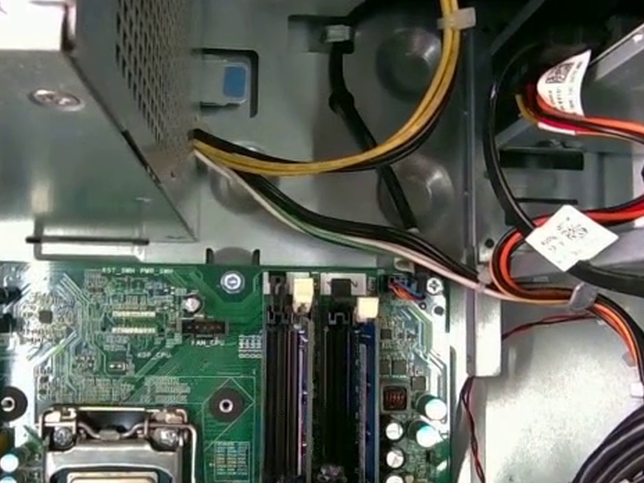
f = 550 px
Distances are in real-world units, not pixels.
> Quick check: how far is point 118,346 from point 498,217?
About 14.8 cm
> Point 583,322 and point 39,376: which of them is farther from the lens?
Point 583,322
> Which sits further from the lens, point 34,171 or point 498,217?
Point 498,217
